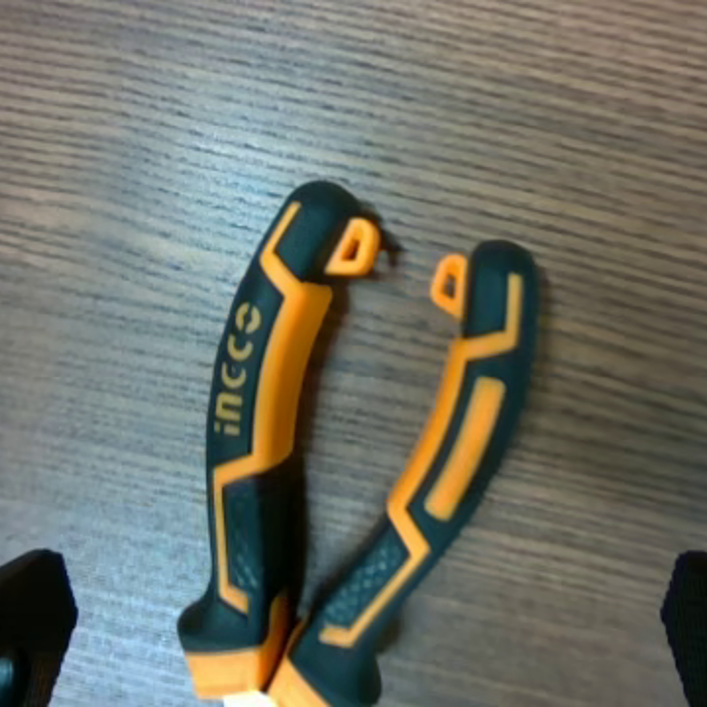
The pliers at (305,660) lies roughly 1.5 inches from the fingertips.
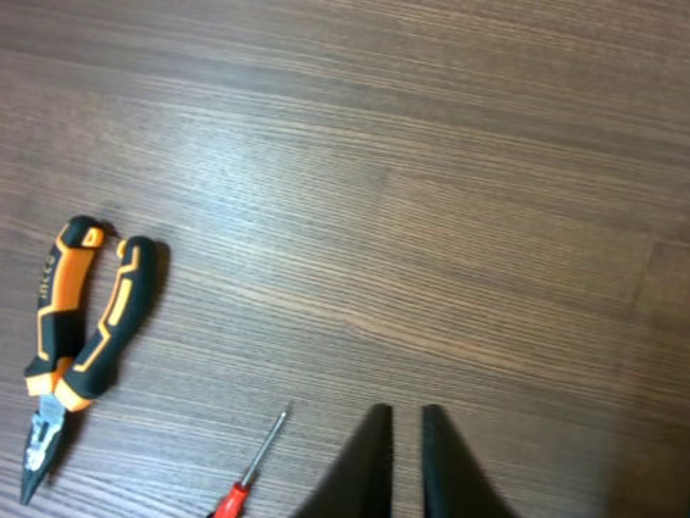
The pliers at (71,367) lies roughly 9.8 inches from the fingertips.
